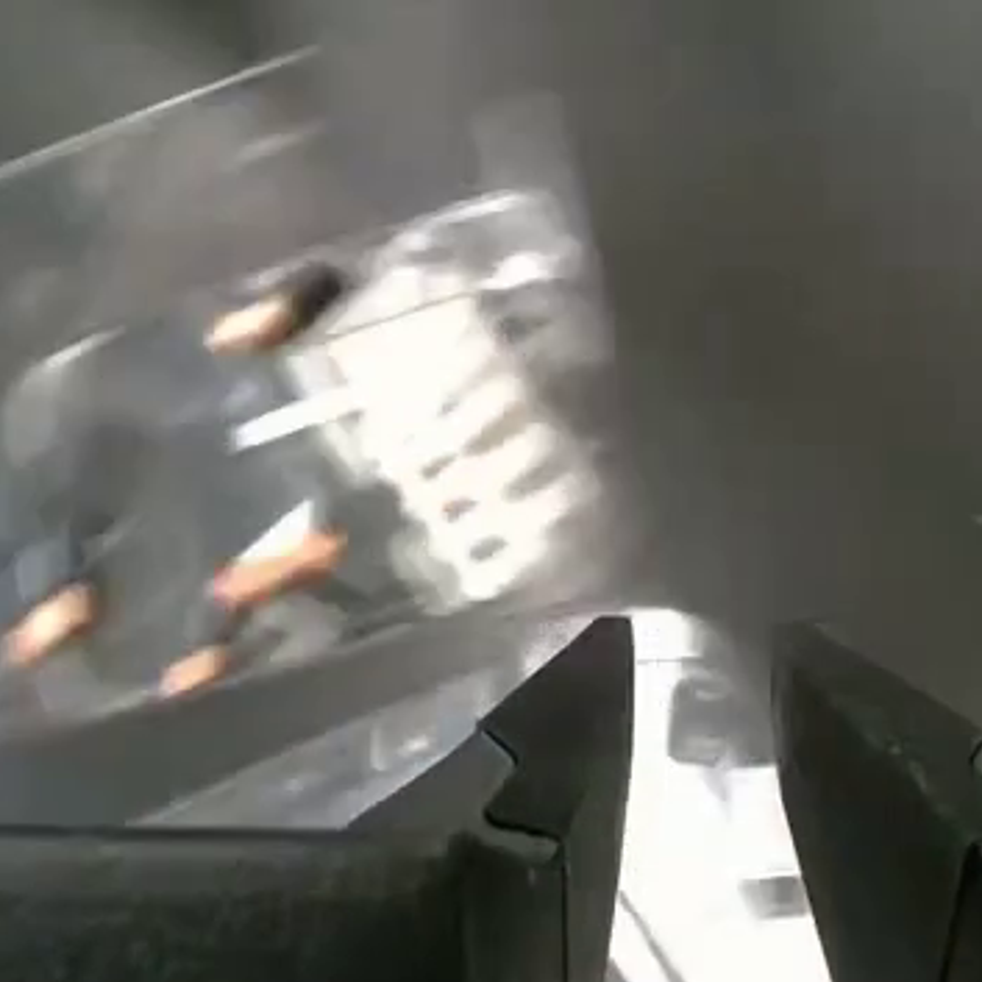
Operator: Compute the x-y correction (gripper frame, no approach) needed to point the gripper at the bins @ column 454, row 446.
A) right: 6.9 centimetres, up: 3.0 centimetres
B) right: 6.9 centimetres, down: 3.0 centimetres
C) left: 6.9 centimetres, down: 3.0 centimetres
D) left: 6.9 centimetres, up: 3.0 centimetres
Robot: C
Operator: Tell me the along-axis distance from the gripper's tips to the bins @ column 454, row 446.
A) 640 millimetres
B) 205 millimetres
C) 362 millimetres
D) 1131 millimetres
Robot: B
